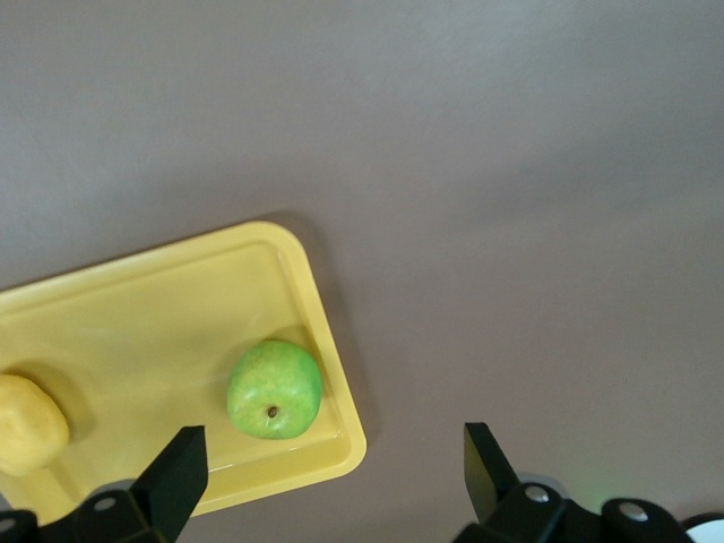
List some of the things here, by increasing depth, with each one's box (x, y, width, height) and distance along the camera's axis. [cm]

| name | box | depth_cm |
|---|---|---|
| green apple | [227, 341, 95, 98] | 34.1 |
| yellow fruit | [0, 374, 69, 102] | 35.7 |
| yellow tray | [0, 222, 367, 301] | 39.0 |

